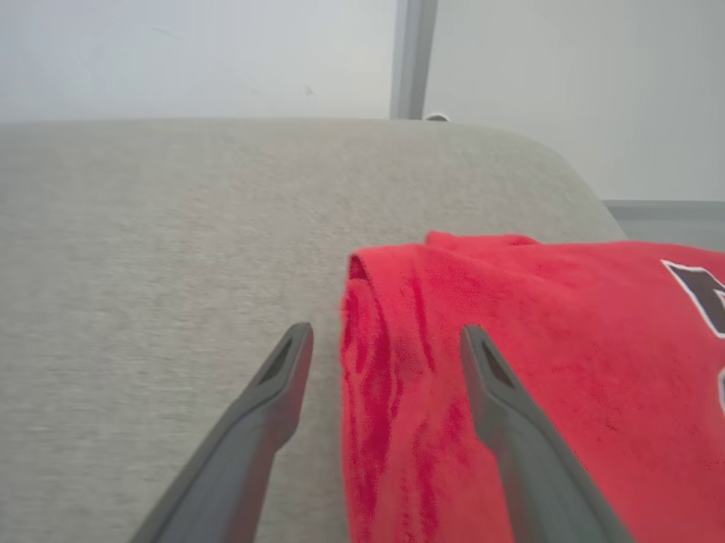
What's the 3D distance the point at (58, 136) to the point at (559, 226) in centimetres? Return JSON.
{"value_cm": 40.5}

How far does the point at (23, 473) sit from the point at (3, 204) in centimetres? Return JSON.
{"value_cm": 19.0}

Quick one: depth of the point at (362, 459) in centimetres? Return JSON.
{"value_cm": 13.1}

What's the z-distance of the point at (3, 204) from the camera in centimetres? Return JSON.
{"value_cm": 24.5}

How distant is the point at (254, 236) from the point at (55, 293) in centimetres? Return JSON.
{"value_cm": 10.4}

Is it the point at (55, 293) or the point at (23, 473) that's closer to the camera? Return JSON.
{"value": "point at (23, 473)"}

